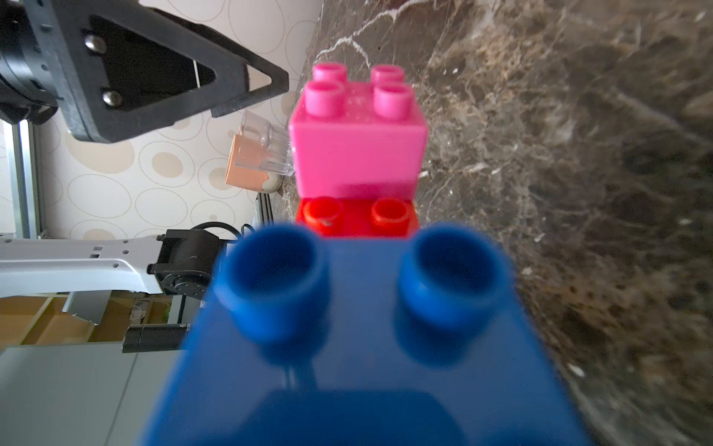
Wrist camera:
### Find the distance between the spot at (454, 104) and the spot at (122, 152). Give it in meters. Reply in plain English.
About 0.678 m apart.

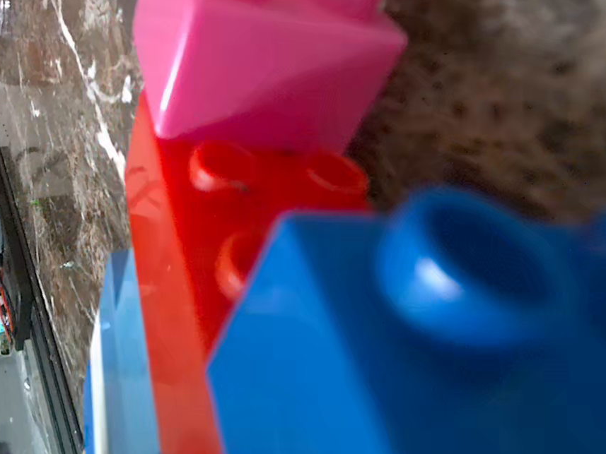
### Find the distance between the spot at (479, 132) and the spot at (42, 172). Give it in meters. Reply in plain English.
About 0.269 m apart.

